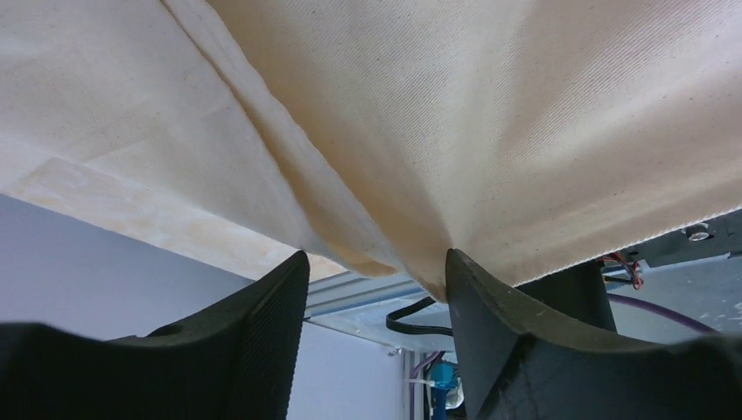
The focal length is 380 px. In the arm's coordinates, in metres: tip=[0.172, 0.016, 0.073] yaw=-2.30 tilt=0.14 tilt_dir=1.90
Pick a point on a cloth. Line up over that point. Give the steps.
Cloth: at (374, 131)
Spot straight below the gripper: (378, 247)
Offset right in the image ≈ -0.004 m
Offset up in the image ≈ 0.036 m
Image right, in the arm's axes = (cos(yaw), sin(yaw)) = (cos(-2.30), sin(-2.30)) = (-0.666, -0.746)
Image up, in the arm's axes = (-sin(yaw), cos(yaw)) = (0.746, -0.666)
Move = offset right * image right + offset up * image up = -0.004 * (-0.666, -0.746) + 0.036 * (0.746, -0.666) = (0.030, -0.021) m
New position = tip + move = (0.172, 0.016) + (0.030, -0.021) = (0.202, -0.005) m
Length of the move = sqrt(0.030^2 + (-0.021)^2) = 0.037 m
Lined up before the move (within 0.02 m)? 0.037 >= 0.02, so no
